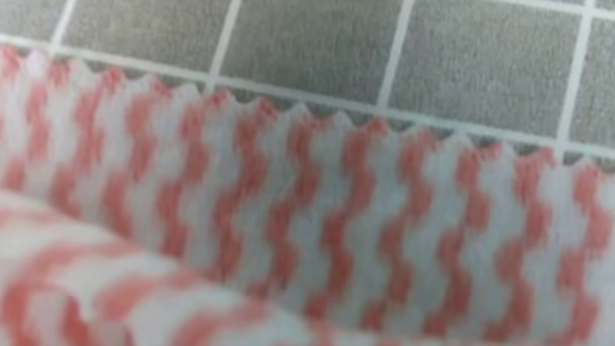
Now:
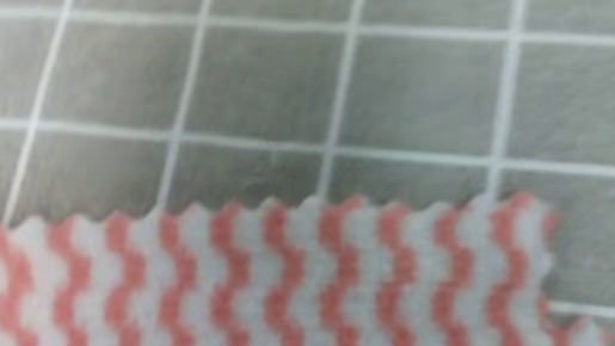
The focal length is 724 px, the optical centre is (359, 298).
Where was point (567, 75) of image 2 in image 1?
out of view
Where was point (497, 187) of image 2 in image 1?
[589, 37]
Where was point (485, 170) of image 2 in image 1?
[578, 18]
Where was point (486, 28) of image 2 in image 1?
out of view
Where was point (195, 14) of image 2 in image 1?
out of view
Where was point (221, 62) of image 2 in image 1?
out of view
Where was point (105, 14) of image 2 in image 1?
out of view
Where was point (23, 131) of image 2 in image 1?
out of view
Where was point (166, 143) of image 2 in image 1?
out of view
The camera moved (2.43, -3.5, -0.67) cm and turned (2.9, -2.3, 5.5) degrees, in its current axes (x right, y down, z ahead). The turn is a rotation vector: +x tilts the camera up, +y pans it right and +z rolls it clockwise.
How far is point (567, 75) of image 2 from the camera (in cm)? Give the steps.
Same point in image 1: out of view, so can't triangulate
Depth by eye ≈ 21.1 cm
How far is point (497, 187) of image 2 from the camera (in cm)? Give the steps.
Same point in image 1: (589, 37)
Lens distortion: small
With the camera's turn undone = (589, 37) rotated by (-2.9, 2.3, -5.5) degrees = (593, 53)
Shift in y = 53 - 187 = -134 px
Pixels from centre = 53 - 298 = -245 px
Depth = (focal length * move down - pixels from centre * move ahead) / shift = (724 * (-3.5) - (-245) * (-0.67)) / (-134) = (-2534 - 164.15) / (-134) = -2698.15 / (-134) = 20.1 cm
